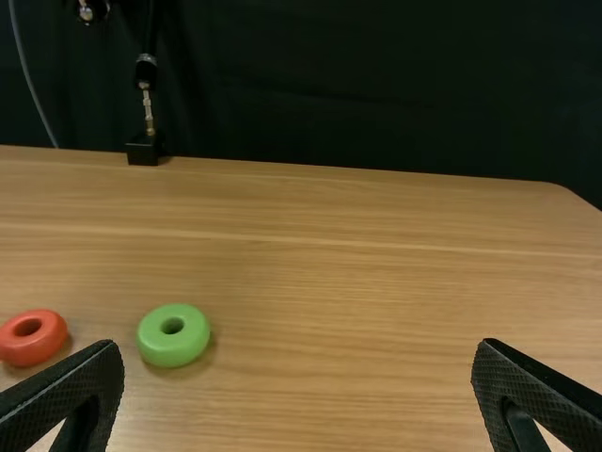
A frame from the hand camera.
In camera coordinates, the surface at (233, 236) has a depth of 16.4 in.
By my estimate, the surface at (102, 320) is 11.8 in from the camera.
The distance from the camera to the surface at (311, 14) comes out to 23.3 in.
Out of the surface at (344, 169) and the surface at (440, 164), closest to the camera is the surface at (344, 169).
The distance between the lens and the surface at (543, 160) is 27.5 in.
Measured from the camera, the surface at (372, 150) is 27.5 in away.
